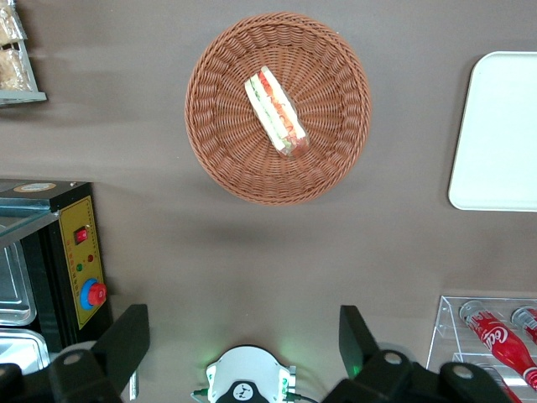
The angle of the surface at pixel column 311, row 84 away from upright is 86°.
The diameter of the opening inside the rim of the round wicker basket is 0.275 m.
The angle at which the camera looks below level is 73°.
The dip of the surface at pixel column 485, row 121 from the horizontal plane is 0°.
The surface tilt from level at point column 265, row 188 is 55°.
